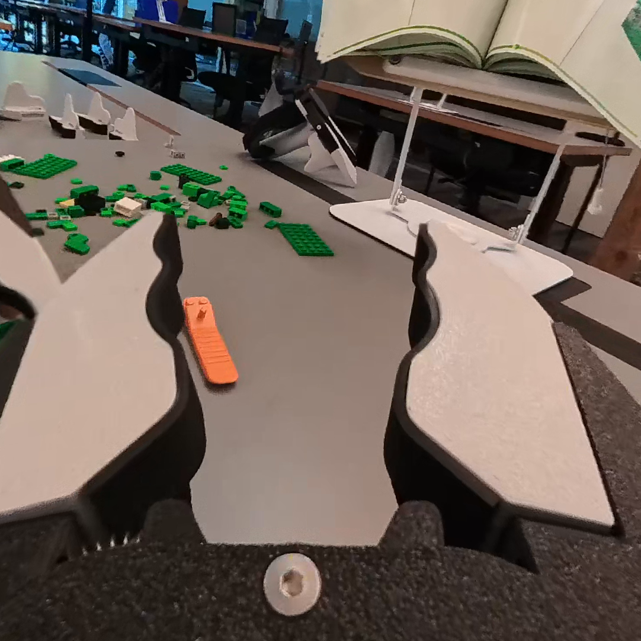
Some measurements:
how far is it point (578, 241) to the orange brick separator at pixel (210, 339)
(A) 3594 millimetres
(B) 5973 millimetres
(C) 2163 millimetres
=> A
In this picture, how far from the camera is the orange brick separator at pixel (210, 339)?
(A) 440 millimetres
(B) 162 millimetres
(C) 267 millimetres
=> C
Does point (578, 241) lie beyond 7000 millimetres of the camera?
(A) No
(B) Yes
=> A
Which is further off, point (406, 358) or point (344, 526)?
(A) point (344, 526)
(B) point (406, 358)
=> A
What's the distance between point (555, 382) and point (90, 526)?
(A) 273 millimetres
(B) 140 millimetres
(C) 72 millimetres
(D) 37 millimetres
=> C
